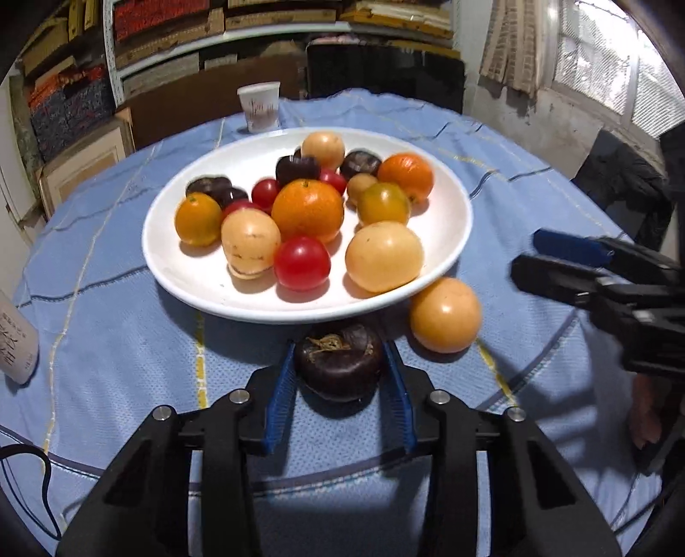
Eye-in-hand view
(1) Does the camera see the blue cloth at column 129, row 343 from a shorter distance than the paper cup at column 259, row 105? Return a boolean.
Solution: true
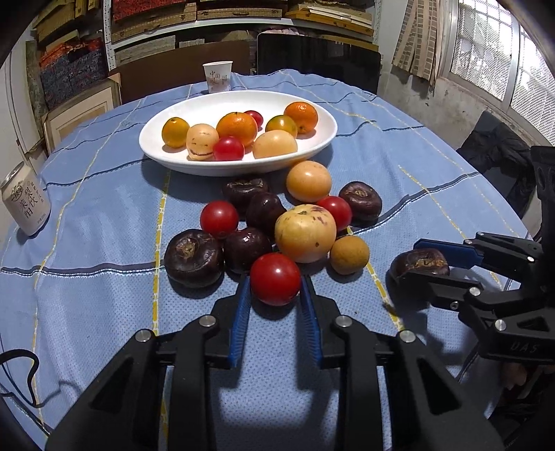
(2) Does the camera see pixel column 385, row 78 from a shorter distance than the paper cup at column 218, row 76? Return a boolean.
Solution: false
